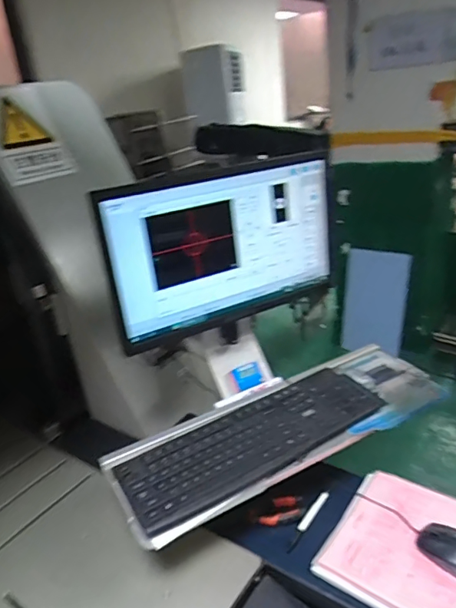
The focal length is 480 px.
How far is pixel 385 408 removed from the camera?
2.794 ft

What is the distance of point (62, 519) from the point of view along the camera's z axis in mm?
817

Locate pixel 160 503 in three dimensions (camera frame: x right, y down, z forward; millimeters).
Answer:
(-95, 278, 666)

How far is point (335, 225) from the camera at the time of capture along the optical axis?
284.0 cm

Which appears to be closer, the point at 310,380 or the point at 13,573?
the point at 13,573

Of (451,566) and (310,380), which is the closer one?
(451,566)

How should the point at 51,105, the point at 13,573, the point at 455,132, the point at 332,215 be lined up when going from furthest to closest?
the point at 332,215 → the point at 455,132 → the point at 51,105 → the point at 13,573

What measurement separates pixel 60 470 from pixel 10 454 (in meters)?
0.136

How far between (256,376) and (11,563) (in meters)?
0.505

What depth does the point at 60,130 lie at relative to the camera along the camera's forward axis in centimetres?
103.5

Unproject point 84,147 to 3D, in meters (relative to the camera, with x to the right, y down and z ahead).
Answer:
(-0.319, -0.349, 1.065)

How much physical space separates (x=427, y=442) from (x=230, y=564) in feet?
5.279

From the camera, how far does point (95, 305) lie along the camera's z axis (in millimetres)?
986

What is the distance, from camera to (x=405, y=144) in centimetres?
227.3

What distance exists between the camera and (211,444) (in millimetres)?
770

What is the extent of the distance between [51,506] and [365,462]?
137.7 cm

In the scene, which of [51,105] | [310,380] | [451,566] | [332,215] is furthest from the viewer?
[332,215]

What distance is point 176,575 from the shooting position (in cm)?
69.4

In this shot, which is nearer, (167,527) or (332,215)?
(167,527)

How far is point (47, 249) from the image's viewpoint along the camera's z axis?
0.959 m

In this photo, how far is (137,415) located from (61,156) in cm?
57.7

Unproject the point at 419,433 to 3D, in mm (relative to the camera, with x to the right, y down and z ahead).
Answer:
(831, 561, 2077)

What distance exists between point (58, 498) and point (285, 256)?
23.79 inches
